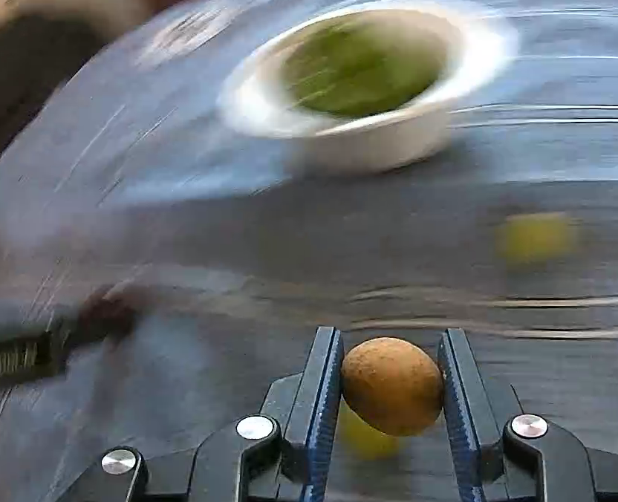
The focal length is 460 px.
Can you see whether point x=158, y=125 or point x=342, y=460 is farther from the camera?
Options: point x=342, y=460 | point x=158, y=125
point x=158, y=125
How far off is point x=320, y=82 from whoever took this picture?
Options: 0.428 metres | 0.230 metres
0.230 metres
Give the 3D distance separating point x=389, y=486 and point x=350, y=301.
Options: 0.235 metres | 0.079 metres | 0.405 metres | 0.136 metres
0.079 metres
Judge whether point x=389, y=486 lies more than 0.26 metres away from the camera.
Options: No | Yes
No
